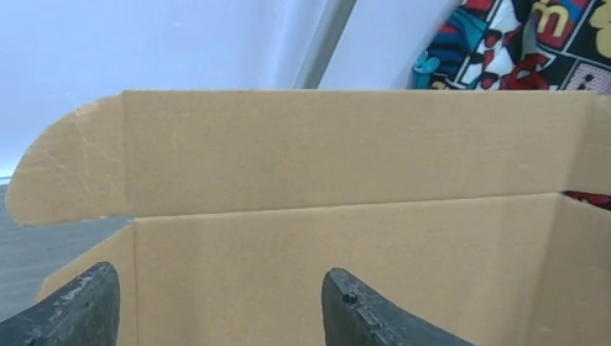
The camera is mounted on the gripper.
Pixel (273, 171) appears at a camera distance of 249 mm.
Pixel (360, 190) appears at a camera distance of 274 mm.
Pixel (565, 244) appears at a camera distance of 343 mm.
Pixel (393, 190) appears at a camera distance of 282 mm.
